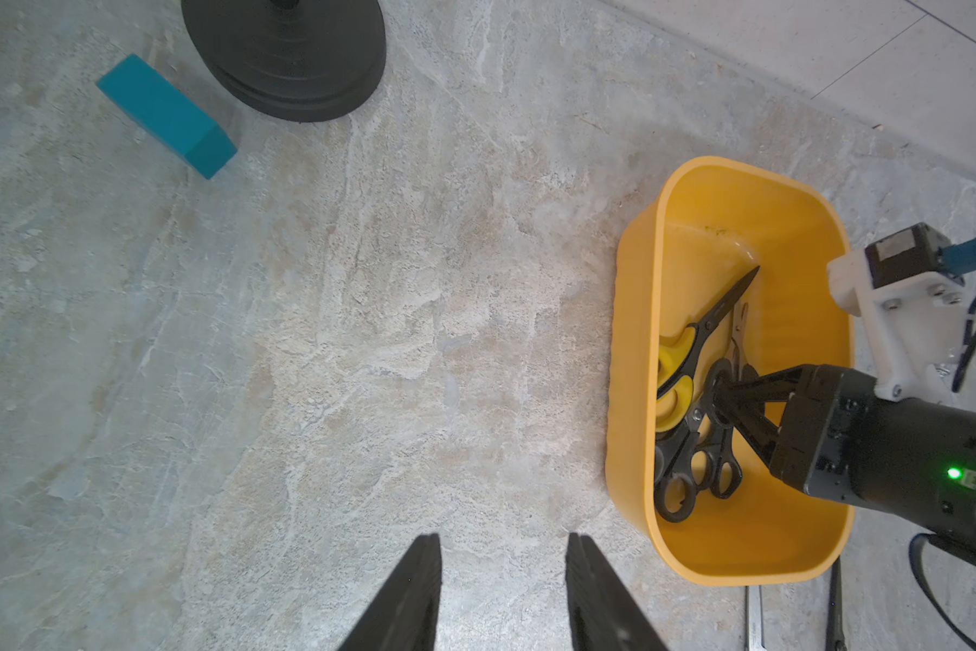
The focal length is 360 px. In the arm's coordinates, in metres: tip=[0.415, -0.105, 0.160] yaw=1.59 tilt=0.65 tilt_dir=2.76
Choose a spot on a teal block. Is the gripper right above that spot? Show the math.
Teal block: at (166, 115)
Spot straight below the gripper: (444, 450)
Error right in the image ≈ -0.148 m
Error up in the image ≈ 0.169 m
Image right, in the arm's axes = (cos(yaw), sin(yaw)) = (cos(1.59), sin(1.59)) = (-0.019, 1.000)
Image up, in the arm's axes = (-sin(yaw), cos(yaw)) = (-1.000, -0.019)
Move = error right × image right + error up × image up = -0.148 × (-0.019, 1.000) + 0.169 × (-1.000, -0.019) = (-0.166, -0.151) m
Goal = tip + move = (0.415, -0.105) + (-0.166, -0.151) = (0.249, -0.256) m
Distance to move = √((-0.166)² + (-0.151)²) = 0.224 m
Lined up (within 0.02 m)? 0.224 ≥ 0.02, so no
